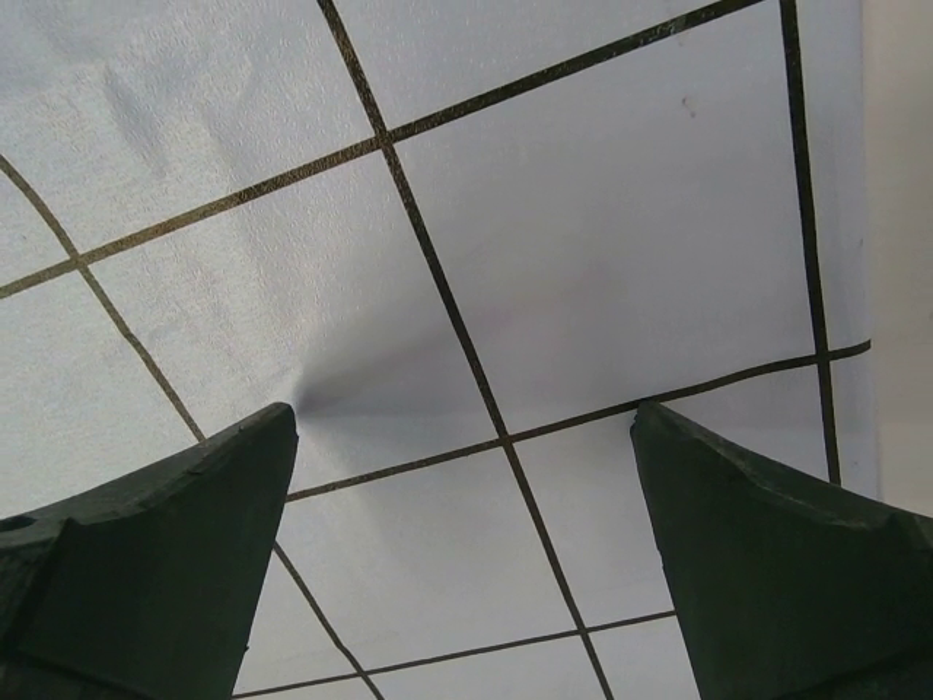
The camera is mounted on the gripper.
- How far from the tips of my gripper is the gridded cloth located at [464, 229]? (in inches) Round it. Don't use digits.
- two inches
